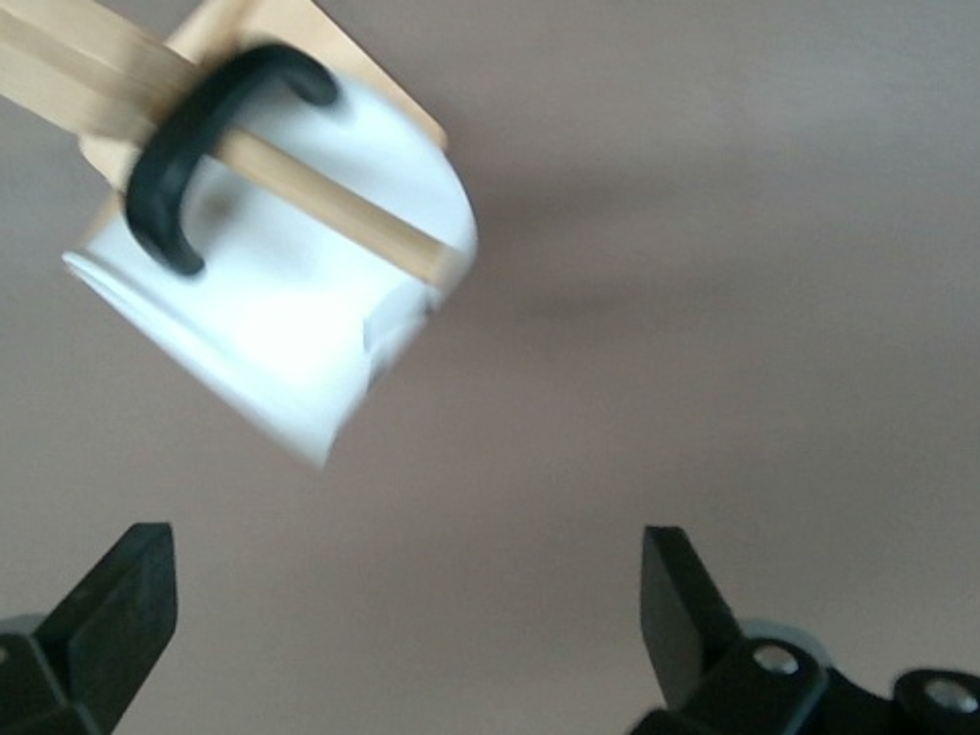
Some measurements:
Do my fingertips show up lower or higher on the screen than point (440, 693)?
higher
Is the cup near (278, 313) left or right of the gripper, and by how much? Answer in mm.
38 mm left
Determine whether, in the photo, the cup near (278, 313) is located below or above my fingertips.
above
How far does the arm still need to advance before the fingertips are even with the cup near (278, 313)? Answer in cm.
about 5.2 cm
